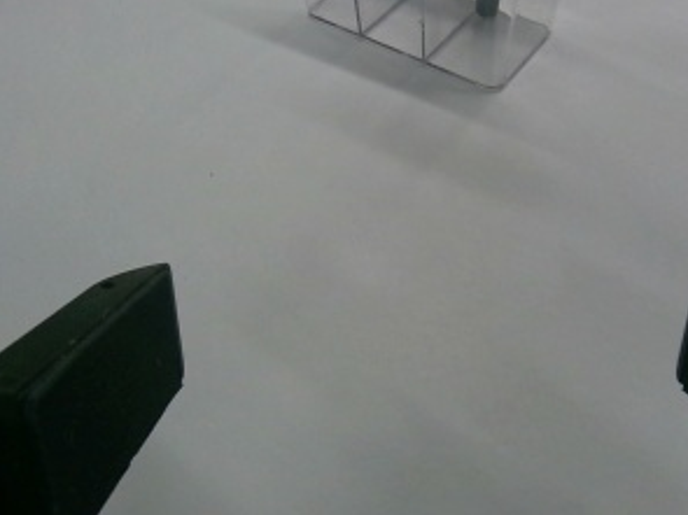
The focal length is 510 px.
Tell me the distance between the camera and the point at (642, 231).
approx. 19.2 cm

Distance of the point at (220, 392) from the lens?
approx. 18.7 cm

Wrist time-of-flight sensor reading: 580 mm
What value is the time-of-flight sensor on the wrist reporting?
580 mm

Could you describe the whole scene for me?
A clear plastic container with dividers stands on a plain, pale surface, partly cut off by the top of the picture, with something dark inside it. Dark gripper fingers show at the left and right edges. The surface between them is mostly empty, with some soft shadows.

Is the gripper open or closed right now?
Open

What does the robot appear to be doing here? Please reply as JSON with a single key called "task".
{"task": "unclear from one frame; possibly approaching a clear divided container"}

